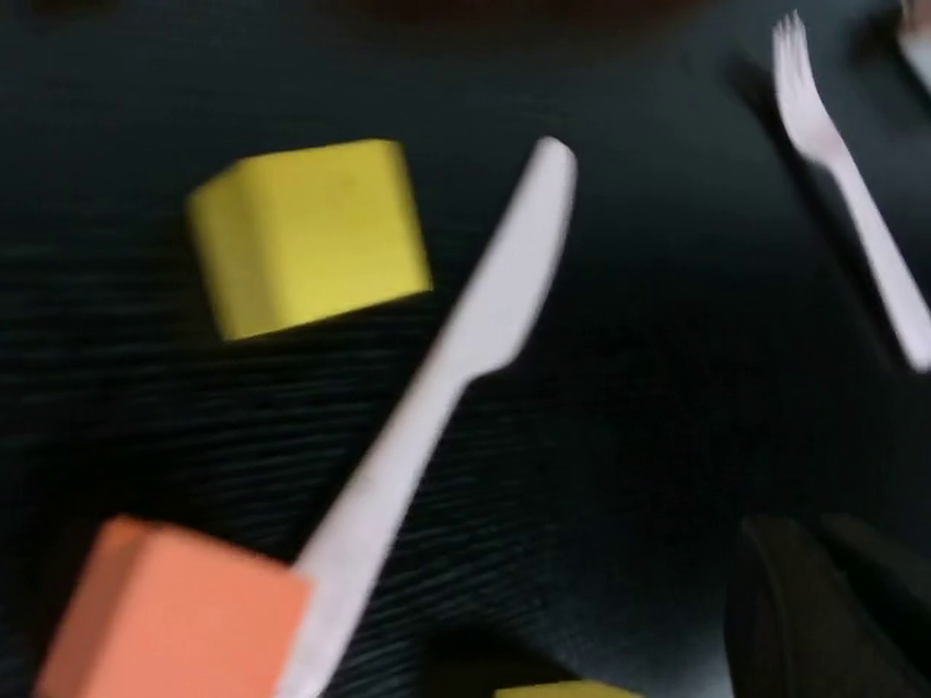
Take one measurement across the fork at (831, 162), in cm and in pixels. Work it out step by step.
True size ≈ 17.8 cm
Edges: (774, 31), (924, 372)
Size in pixels = √((924 - 774)² + (372 - 31)²) = 373 px
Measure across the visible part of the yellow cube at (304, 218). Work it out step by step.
True size ≈ 4.0 cm
Edges: (288, 152), (329, 316)
Size in pixels = √((329 - 288)² + (316 - 152)²) = 169 px
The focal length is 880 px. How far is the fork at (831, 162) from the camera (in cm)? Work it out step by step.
Depth = focal length · true size / size in pixels = 880 · 17.8 / 373 = 42.0 cm
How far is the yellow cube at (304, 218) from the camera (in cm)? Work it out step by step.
Depth = focal length · true size / size in pixels = 880 · 4.0 / 169 = 20.8 cm
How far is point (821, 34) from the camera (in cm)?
41.7
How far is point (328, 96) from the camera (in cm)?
25.5
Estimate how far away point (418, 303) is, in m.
0.26
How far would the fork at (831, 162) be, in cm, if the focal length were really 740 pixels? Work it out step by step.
Depth = focal length · true size / size in pixels = 740 · 17.8 / 373 = 35.3 cm
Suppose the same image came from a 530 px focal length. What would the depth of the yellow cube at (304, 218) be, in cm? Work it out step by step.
Depth = focal length · true size / size in pixels = 530 · 4.0 / 169 = 12.5 cm
